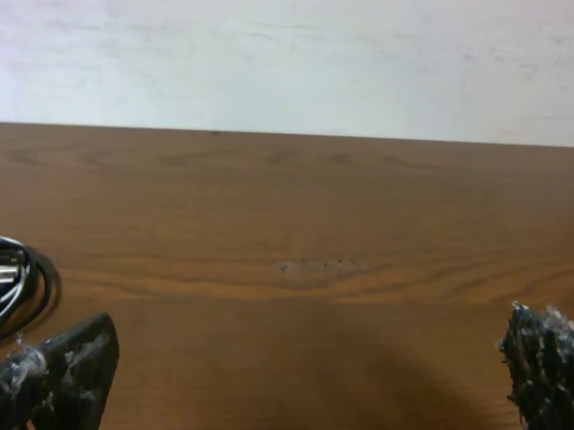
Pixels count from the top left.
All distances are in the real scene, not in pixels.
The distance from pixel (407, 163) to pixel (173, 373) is 403 millimeters.
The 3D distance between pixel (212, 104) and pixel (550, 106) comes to 511 millimeters.
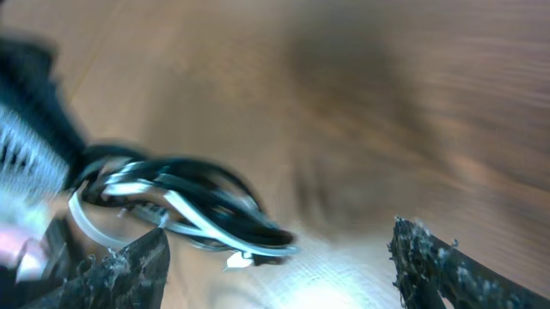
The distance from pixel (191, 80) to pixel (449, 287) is 468 millimeters.
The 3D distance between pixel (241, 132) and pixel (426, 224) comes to 233 millimeters.
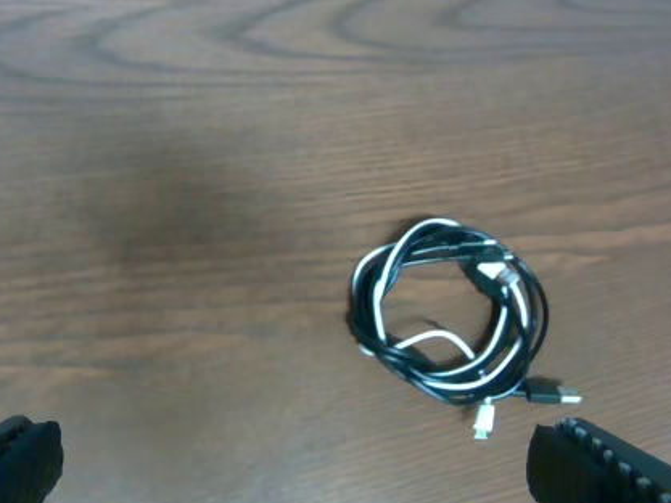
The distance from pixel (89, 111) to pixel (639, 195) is 445 millimeters.
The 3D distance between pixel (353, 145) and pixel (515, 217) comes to 138 millimeters.
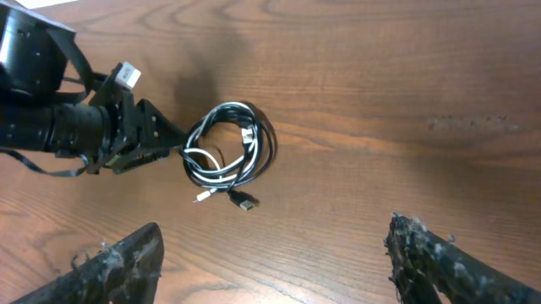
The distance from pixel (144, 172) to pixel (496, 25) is 503 millimeters.
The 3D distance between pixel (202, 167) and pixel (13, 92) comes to 207 millimeters.
